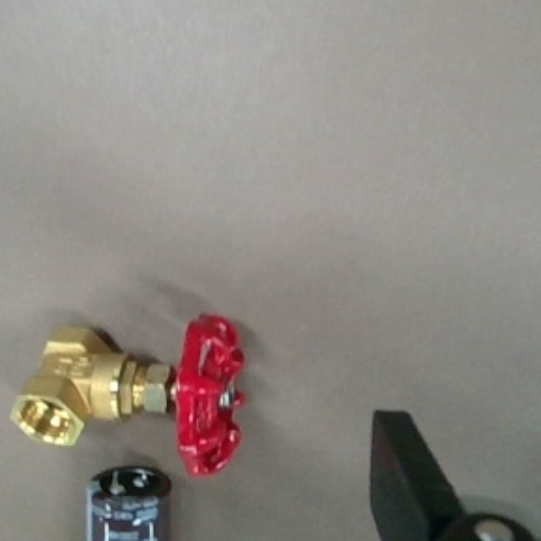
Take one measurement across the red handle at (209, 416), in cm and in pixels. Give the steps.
True size ≈ 5.1 cm
Endpoints: (209, 315), (209, 474)
Apparent size = 474 − 315 = 159 px
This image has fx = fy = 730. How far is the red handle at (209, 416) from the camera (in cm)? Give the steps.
Distance from the camera = focal length × true size ÷ apparent size = 730 × 5.1 ÷ 159 = 23.4 cm
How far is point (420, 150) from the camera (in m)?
0.256
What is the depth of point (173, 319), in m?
0.269
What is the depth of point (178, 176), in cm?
26.8
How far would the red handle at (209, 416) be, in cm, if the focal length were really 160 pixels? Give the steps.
Distance from the camera = focal length × true size ÷ apparent size = 160 × 5.1 ÷ 159 = 5.1 cm
